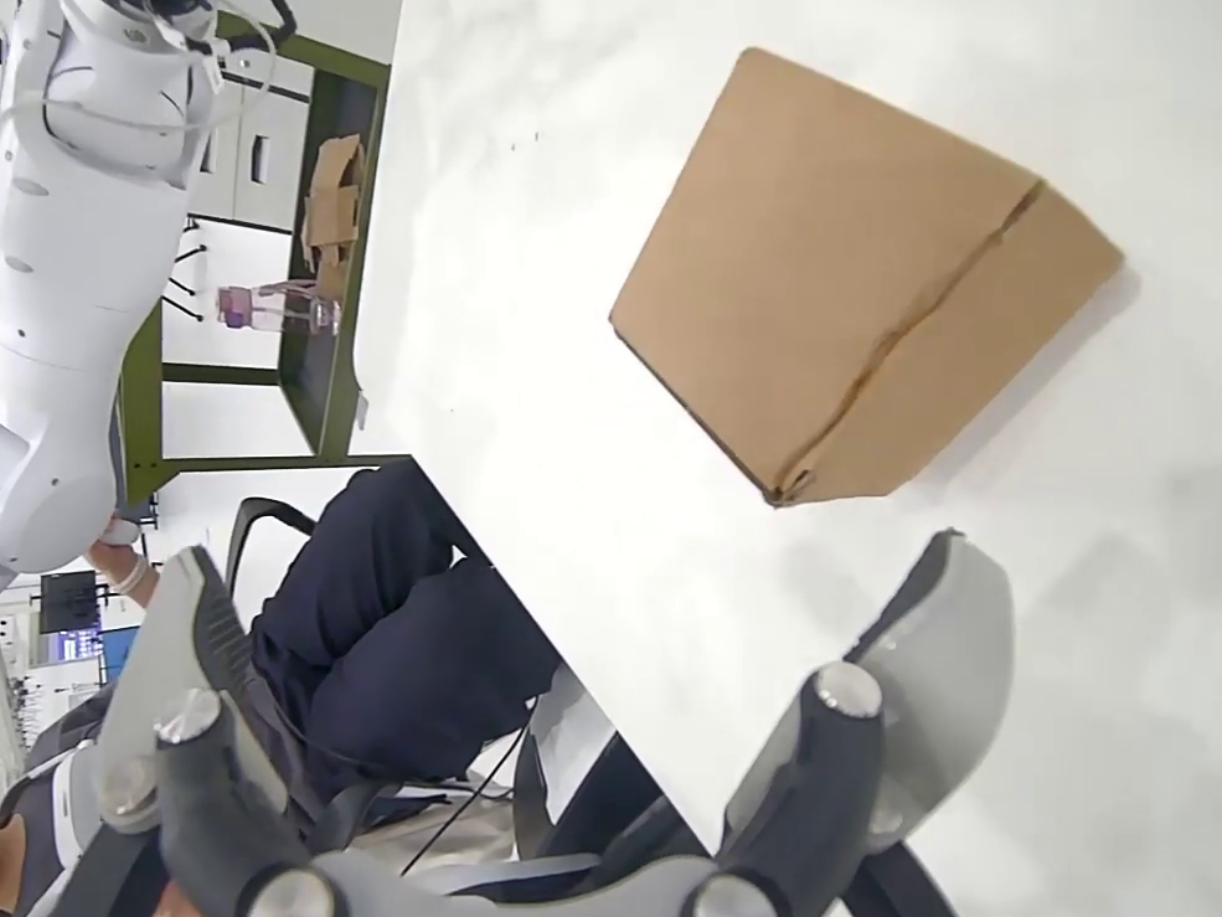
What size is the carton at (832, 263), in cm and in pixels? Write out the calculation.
Actual span ≈ 8.2 cm
Edges: (688, 411), (957, 136)
Span in the image = sqrt((957 - 688)^2 + (411 - 136)^2) = 385 px
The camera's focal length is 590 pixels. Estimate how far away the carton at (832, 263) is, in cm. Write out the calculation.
Distance from the camera = focal length * actual span / span in the image = 590 * 8.2 / 385 = 12.6 cm
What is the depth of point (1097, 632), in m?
0.152
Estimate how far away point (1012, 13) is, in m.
0.151
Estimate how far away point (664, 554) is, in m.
0.286
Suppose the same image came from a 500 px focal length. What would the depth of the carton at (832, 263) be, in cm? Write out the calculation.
Distance from the camera = focal length * actual span / span in the image = 500 * 8.2 / 385 = 10.6 cm
